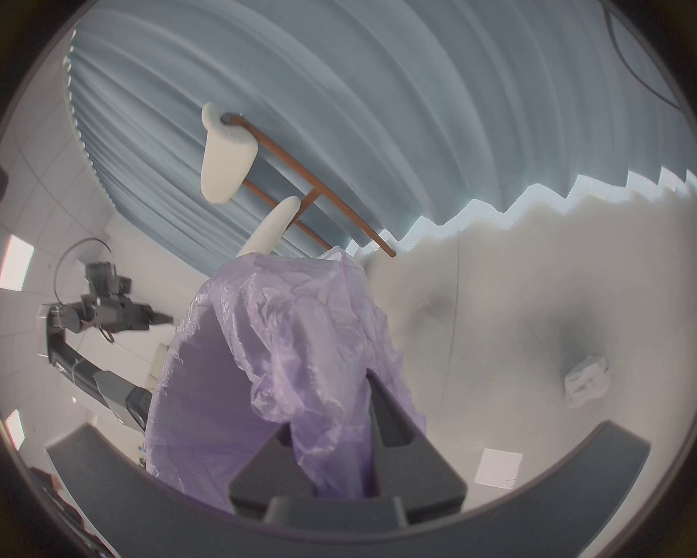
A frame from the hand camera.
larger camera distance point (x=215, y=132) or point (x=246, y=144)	Point (x=246, y=144).
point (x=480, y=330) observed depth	15 in.
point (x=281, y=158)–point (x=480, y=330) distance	27 in.
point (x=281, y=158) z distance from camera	18 in.
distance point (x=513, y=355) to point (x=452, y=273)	11 in.
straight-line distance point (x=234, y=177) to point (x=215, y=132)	11 in.
